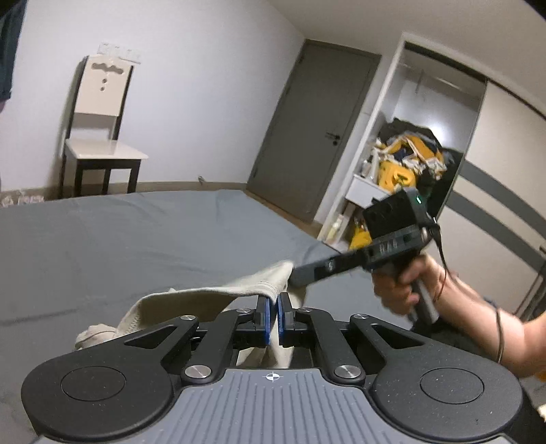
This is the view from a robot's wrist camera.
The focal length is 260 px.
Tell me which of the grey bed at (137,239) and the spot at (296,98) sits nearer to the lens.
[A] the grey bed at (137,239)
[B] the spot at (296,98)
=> A
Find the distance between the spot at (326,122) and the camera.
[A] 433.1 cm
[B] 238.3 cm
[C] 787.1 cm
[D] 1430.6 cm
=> B
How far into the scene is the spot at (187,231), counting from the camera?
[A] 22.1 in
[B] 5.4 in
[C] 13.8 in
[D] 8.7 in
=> A
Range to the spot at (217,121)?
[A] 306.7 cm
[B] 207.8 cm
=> B
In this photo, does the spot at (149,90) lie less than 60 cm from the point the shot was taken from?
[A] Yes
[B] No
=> B
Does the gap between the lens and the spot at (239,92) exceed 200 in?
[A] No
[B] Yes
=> A
